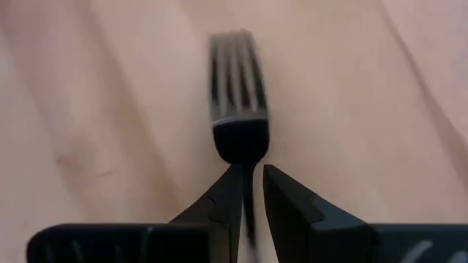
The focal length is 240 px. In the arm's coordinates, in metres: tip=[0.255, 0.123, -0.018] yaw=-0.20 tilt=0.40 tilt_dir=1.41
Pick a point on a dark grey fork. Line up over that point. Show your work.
Dark grey fork: at (238, 87)
Where the gripper would land: (255, 172)
Error right in the image: about -0.009 m
Error up in the image: about 0.037 m
Image right, in the arm's axes = (cos(yaw), sin(yaw)) = (cos(-0.20), sin(-0.20)) = (0.980, -0.199)
Image up, in the arm's axes = (-sin(yaw), cos(yaw)) = (0.199, 0.980)
Move = error right * image right + error up * image up = -0.009 * (0.980, -0.199) + 0.037 * (0.199, 0.980) = (-0.001, 0.038) m
New position = tip + move = (0.255, 0.123) + (-0.001, 0.038) = (0.254, 0.161) m
Distance to move = sqrt((-0.001)^2 + 0.038^2) = 0.038 m
Lined up to begin with (within 0.02 m)? 0.038 >= 0.02, so no
